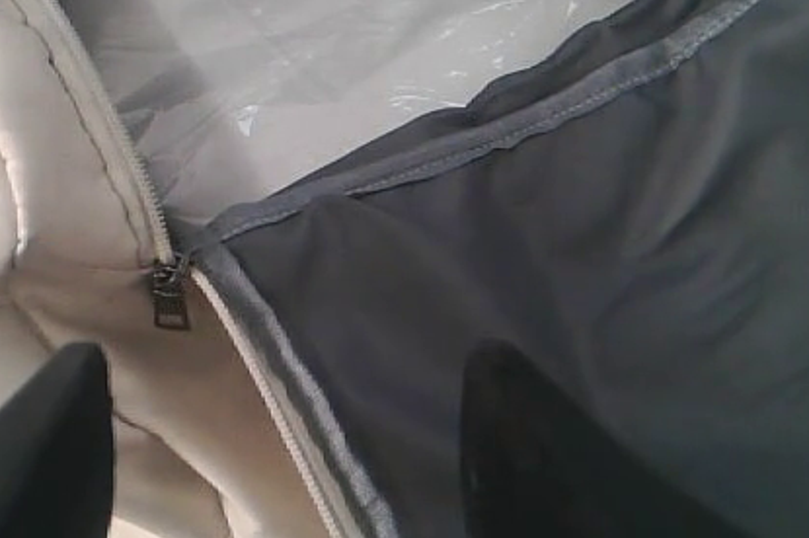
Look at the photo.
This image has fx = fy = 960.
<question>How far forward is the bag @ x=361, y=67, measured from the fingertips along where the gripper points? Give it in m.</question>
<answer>0.306</answer>
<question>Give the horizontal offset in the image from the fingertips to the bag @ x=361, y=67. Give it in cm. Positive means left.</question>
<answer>-3.7</answer>
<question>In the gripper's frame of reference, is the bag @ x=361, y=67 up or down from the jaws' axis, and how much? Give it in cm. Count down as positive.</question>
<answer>3.9</answer>
